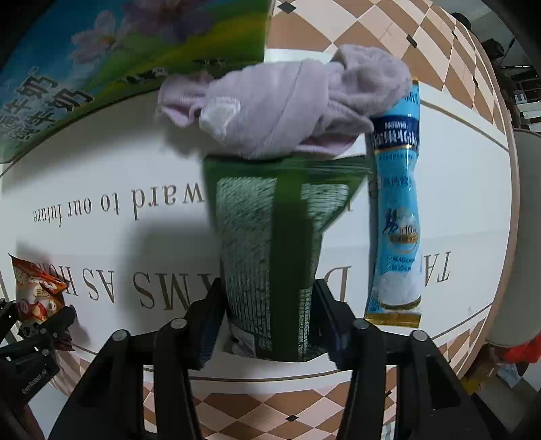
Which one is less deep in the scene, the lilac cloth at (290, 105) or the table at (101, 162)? lilac cloth
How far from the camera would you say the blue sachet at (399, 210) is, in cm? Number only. 10.3
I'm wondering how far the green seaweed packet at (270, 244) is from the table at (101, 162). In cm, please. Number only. 12.7
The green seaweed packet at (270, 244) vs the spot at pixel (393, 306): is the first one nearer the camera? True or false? true
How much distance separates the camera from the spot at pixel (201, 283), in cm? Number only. 12.3
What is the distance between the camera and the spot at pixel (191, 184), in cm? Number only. 11.0
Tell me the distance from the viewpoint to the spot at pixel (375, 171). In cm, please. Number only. 11.1
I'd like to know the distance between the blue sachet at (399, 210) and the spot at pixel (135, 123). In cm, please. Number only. 17.1
